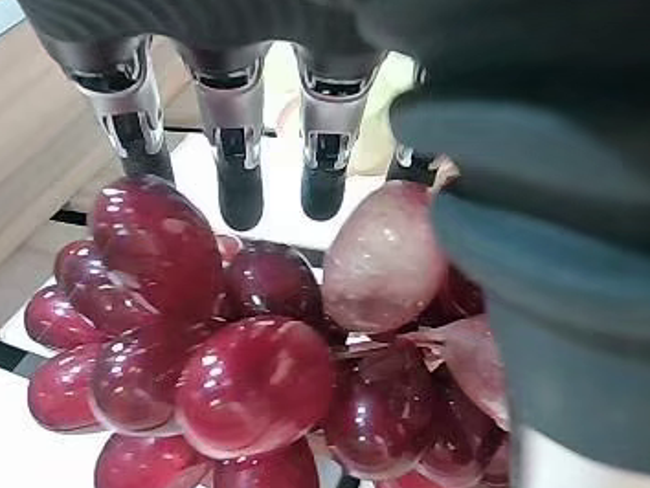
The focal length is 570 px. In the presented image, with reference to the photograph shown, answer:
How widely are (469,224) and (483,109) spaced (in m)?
0.012

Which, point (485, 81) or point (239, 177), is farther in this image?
point (239, 177)

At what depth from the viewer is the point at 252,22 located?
0.277 feet

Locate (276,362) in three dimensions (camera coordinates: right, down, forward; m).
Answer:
(-0.008, 0.018, 0.086)

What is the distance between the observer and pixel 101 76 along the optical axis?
11.7 centimetres

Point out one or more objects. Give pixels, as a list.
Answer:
- red grapes (232, 373)

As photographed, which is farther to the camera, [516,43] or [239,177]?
[239,177]

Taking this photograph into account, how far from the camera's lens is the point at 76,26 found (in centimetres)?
9.1

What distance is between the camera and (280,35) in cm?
8.8

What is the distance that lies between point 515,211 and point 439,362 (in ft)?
0.169

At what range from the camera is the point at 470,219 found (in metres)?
0.063

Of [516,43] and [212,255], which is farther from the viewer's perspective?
[212,255]

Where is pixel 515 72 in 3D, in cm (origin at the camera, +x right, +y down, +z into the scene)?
(1.6, -1.4, 5.3)

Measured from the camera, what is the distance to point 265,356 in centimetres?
8.6

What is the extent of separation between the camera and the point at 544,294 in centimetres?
5.2

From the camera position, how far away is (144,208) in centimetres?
10.7

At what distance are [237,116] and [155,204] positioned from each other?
0.164 ft

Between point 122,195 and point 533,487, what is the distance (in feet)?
0.282
